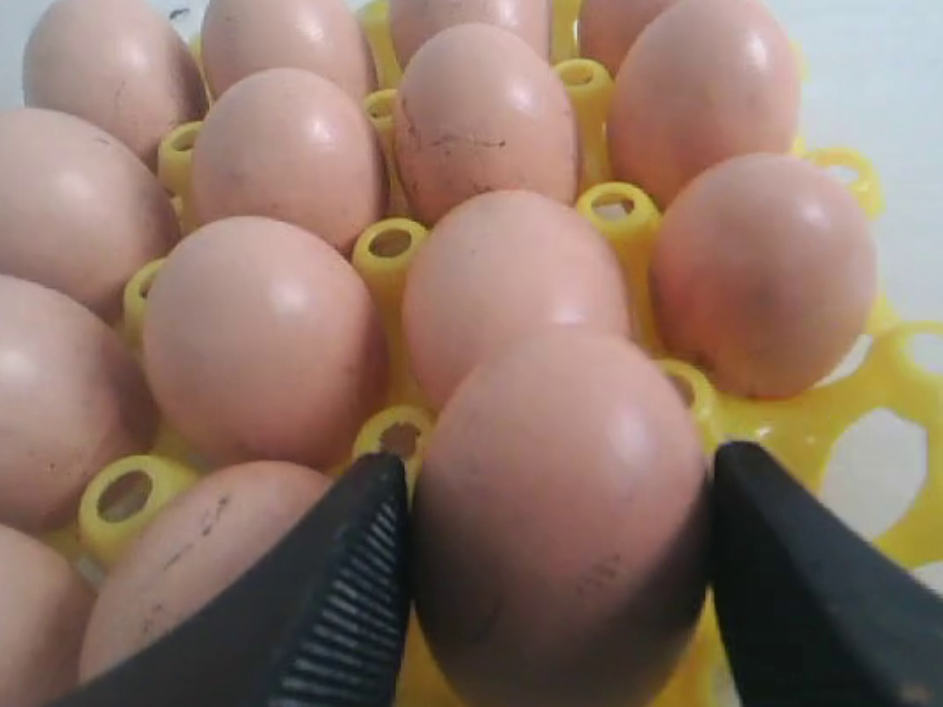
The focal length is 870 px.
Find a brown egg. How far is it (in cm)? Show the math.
Position in the image: (766, 257)
Endpoints: (670, 206), (856, 339)
Size in pixels = √((856 - 670)² + (339 - 206)²) = 229 px
True size ≈ 4.1 cm
Distance from the camera = focal length × true size / size in pixels = 870 × 4.1 / 229 = 15.6 cm
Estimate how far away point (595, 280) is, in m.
0.15
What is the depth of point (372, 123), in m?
0.19
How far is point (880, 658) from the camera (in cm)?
6.9
